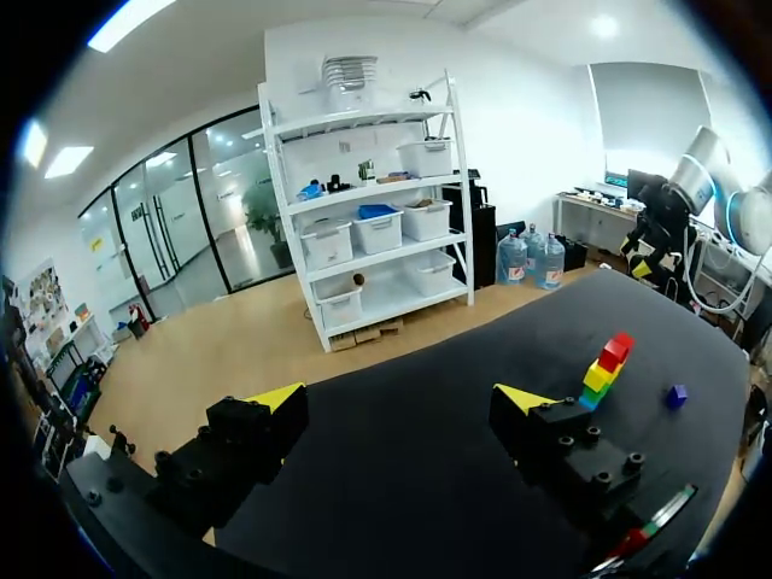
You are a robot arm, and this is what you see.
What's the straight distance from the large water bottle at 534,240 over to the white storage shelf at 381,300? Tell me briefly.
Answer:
Just about 135.0 centimetres.
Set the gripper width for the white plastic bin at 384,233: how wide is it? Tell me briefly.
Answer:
I'd put it at 26.2 centimetres.
